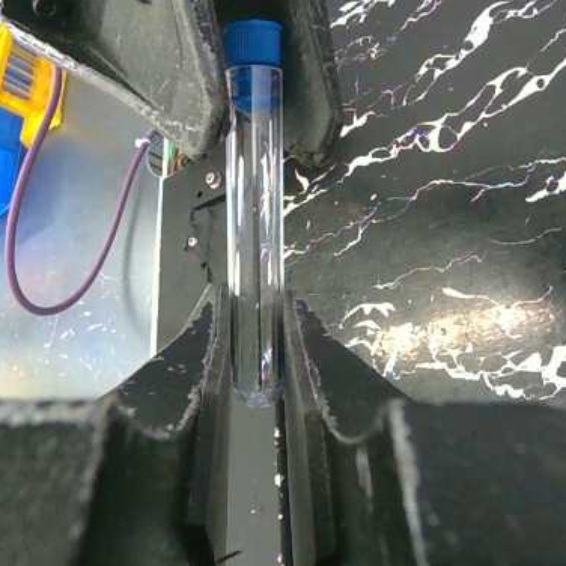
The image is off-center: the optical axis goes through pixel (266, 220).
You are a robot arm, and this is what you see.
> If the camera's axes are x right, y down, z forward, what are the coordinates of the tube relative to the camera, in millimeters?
-2, -18, 128
